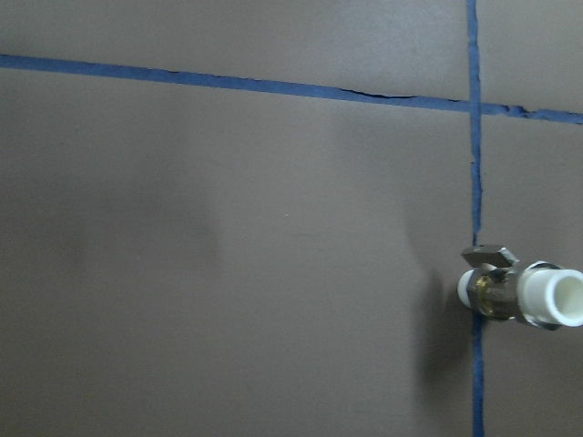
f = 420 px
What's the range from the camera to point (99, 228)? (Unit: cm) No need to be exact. 30
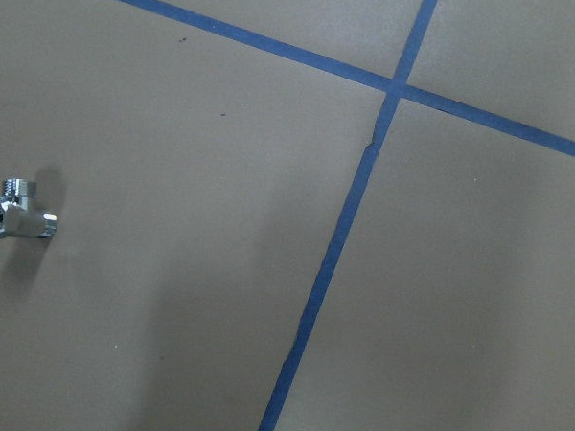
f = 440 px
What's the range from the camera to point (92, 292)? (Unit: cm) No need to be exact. 31
